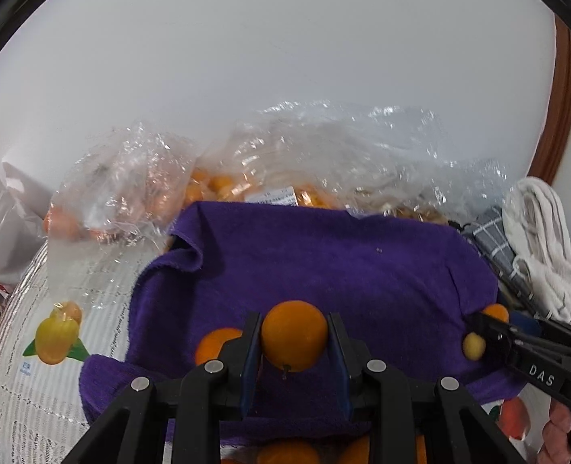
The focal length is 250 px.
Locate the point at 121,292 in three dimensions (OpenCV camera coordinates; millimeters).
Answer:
(-146, 49, 180)

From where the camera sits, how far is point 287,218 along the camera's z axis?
0.832 feet

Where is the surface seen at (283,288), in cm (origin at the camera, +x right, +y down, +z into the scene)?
(-0.2, 4.7, 20.5)

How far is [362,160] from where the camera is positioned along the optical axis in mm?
298

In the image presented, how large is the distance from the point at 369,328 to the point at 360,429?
0.092 meters

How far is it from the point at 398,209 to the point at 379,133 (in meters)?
0.100

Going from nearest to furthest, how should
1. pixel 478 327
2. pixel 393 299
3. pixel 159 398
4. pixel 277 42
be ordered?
pixel 159 398 < pixel 478 327 < pixel 393 299 < pixel 277 42

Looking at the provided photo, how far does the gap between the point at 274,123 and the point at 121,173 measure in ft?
0.621

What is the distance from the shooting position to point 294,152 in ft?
0.954

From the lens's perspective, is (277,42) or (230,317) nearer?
(230,317)

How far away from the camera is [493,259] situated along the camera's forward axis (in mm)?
256

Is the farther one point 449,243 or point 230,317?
point 449,243

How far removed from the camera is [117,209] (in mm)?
213

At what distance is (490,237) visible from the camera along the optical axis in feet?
0.903

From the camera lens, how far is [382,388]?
6.0 centimetres

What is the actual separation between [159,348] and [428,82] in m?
0.452

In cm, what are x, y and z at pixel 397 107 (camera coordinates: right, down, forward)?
(13.6, -15.8, 25.8)

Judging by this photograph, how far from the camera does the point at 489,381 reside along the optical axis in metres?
0.104

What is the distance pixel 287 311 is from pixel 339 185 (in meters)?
0.211

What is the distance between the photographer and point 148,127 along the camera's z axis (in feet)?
0.786

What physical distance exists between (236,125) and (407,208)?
24.0 cm

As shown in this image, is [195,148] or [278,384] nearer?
[278,384]

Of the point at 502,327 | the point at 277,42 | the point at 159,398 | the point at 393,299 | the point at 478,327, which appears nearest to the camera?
the point at 159,398
